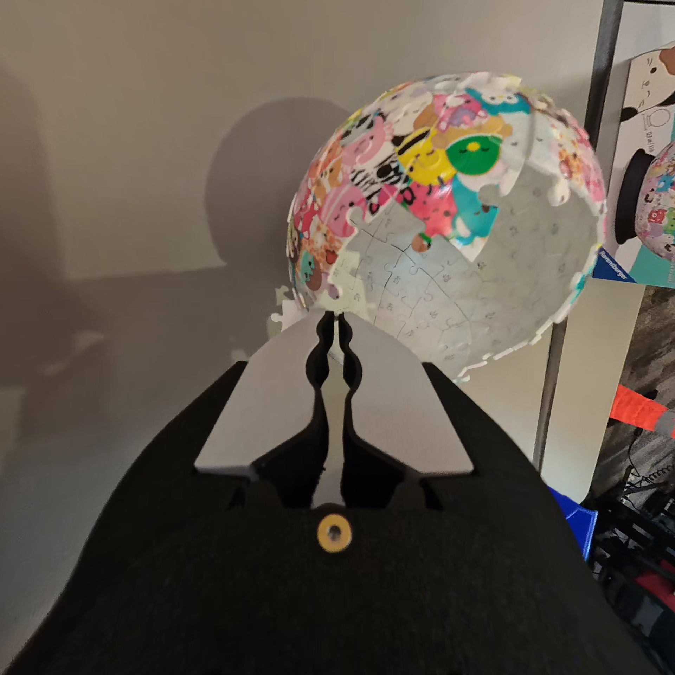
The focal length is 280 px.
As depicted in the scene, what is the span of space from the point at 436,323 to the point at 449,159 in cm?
6.2

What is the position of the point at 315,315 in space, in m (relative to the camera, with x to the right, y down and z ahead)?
(-0.009, -0.009, 0.117)

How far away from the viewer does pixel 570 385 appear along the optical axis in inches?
14.95

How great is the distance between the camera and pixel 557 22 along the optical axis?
0.663 ft

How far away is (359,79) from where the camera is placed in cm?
16.5

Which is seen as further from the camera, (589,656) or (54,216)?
(54,216)

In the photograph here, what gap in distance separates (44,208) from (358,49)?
182 millimetres

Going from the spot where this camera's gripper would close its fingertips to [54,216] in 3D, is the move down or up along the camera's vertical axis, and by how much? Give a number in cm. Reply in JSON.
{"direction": "up", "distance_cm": 4.7}

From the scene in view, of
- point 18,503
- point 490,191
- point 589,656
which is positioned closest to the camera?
point 589,656

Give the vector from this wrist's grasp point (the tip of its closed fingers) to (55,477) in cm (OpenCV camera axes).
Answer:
(-16.8, 9.4, 2.6)

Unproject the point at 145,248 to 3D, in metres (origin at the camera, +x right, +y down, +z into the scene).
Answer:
(-0.103, -0.048, 0.151)

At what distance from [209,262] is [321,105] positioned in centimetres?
11.1

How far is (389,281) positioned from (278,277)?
10.9 cm

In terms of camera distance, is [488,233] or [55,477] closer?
[488,233]

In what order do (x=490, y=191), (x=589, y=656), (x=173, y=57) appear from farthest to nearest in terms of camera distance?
(x=173, y=57) → (x=490, y=191) → (x=589, y=656)

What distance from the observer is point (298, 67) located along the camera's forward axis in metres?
0.152

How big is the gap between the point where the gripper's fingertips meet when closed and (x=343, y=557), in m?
0.107

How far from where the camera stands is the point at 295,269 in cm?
11.7

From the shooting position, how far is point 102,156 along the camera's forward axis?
0.438 ft

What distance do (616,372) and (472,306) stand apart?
0.479 metres

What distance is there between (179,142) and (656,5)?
15.42 inches

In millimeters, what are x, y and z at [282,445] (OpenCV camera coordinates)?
(-13, 26, 67)

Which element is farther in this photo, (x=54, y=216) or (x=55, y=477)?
(x=55, y=477)

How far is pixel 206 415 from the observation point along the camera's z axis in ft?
0.245

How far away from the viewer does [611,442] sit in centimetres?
230.2

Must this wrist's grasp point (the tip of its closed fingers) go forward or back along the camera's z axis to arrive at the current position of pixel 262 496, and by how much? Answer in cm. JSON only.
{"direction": "back", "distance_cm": 8.6}

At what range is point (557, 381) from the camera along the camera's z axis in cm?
36.3
